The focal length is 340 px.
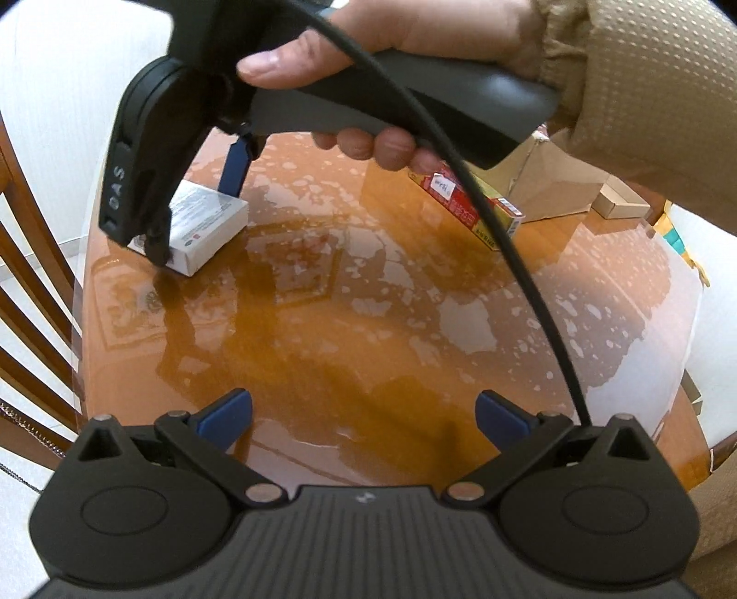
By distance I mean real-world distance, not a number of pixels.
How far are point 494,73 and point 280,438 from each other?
0.588ft

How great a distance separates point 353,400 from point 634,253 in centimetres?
51.7

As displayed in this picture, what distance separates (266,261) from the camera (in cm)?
22.2

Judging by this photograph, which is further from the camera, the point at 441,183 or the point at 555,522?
the point at 441,183

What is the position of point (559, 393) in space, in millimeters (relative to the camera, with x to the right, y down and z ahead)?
(130, 57, 202)

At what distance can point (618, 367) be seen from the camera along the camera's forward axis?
9.23 inches

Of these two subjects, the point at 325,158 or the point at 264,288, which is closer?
the point at 264,288

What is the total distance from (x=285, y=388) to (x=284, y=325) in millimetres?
40

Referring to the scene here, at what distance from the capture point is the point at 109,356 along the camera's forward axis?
0.150m

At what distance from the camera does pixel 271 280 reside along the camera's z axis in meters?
0.212

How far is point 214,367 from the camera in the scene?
16.4cm

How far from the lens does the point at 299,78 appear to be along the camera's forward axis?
0.319 ft

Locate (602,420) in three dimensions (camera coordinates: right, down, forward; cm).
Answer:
(16.7, 7.9, 19.3)

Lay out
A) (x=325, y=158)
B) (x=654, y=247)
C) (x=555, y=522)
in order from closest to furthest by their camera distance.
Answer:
(x=555, y=522) → (x=325, y=158) → (x=654, y=247)

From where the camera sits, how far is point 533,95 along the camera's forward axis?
0.100 metres

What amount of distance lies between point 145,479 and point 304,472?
9.6 centimetres

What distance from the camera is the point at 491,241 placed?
0.957ft

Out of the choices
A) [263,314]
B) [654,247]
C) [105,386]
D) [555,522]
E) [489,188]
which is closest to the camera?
[555,522]

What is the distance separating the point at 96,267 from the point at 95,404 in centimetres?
10.6

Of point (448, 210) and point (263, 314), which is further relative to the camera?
point (448, 210)

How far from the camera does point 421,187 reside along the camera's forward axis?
0.342 metres

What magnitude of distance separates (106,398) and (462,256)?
0.880 feet

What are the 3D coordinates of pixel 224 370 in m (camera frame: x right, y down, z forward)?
(-0.073, 0.031, 0.165)
